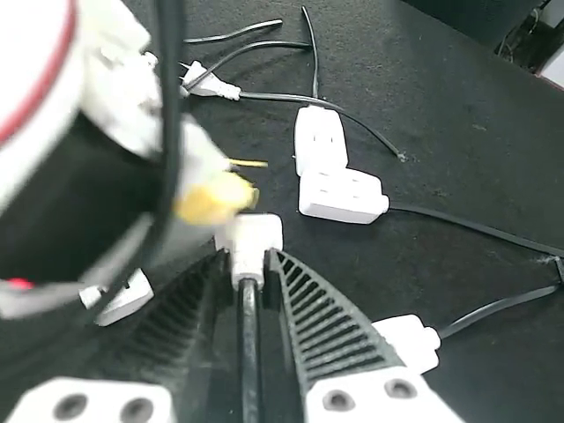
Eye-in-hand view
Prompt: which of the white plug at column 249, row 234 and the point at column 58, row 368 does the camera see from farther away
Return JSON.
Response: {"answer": "point at column 58, row 368"}

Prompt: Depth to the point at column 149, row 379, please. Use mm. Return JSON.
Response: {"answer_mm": 80}

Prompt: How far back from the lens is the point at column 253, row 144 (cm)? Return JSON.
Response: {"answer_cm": 27.8}

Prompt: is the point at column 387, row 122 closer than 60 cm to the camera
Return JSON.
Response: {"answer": true}

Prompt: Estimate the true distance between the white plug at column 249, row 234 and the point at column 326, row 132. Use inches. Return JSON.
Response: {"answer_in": 5.9}

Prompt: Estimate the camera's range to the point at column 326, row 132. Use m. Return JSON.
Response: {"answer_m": 0.269}

